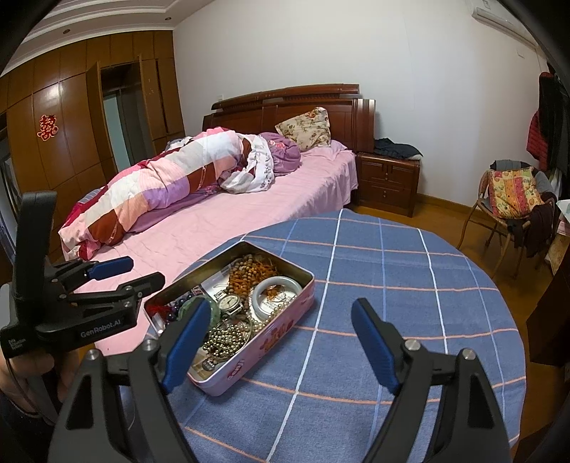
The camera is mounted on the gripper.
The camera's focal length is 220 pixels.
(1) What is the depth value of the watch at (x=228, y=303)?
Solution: The watch at (x=228, y=303) sits about 0.285 m away.
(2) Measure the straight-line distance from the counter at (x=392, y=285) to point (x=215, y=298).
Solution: About 0.274 m apart.
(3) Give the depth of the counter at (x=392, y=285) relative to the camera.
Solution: The counter at (x=392, y=285) sits about 0.305 m away.
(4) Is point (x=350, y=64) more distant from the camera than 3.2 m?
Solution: no
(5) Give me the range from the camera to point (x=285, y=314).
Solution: Its depth is about 0.246 m.
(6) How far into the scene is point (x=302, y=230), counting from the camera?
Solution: About 0.443 m from the camera.
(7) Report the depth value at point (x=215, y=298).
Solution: I'd say 0.314 m.
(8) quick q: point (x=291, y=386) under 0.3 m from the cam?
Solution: yes
